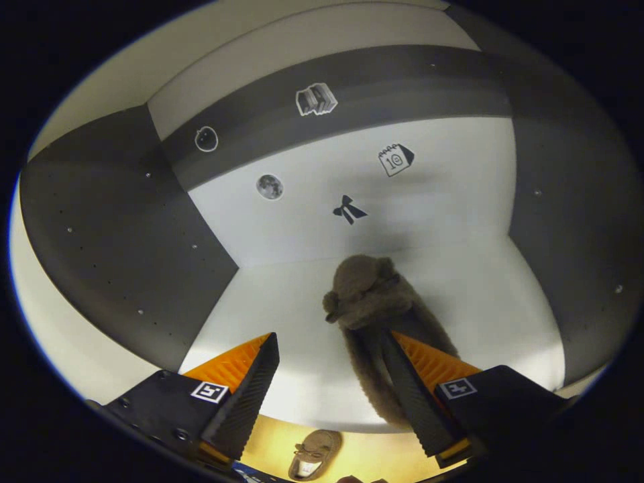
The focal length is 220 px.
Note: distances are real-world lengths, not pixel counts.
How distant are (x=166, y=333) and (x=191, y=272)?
0.126m

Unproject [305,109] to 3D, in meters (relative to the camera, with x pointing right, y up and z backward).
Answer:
(-0.021, 0.179, -0.209)

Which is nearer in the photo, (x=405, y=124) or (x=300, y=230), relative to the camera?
(x=405, y=124)

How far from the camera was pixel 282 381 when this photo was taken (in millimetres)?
189

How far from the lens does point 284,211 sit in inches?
12.37

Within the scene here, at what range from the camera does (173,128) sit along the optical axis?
236 millimetres

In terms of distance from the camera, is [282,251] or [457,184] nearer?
[457,184]

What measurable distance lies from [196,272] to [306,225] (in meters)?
0.210

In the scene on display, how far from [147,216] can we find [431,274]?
1.362ft

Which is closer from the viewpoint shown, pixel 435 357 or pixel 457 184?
pixel 435 357

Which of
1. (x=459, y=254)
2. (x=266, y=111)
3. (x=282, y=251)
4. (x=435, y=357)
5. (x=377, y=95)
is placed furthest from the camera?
(x=282, y=251)

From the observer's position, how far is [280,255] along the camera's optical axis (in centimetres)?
37.7

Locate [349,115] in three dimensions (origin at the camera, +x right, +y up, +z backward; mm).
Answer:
(31, 167, -207)

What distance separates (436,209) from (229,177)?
0.303 meters

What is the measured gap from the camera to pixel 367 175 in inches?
9.98

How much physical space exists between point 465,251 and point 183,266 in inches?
17.19

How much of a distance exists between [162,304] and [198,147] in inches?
10.67

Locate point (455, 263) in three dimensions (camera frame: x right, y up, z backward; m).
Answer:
(0.182, -0.034, -0.251)

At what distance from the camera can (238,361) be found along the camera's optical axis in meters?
0.098

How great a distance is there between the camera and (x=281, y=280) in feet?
1.148

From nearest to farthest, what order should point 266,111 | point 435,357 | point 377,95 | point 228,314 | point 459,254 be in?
point 435,357, point 377,95, point 266,111, point 459,254, point 228,314

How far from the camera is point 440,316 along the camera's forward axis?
19.7 cm

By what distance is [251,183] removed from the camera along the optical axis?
291mm
